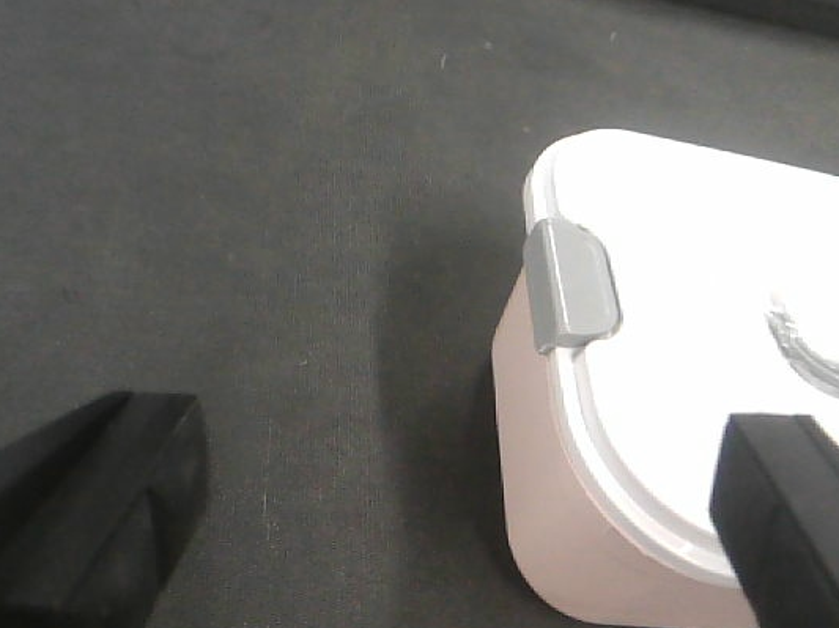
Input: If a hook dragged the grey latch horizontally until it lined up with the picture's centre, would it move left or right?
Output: Left.
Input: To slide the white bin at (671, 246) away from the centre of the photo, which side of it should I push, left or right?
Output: Left.
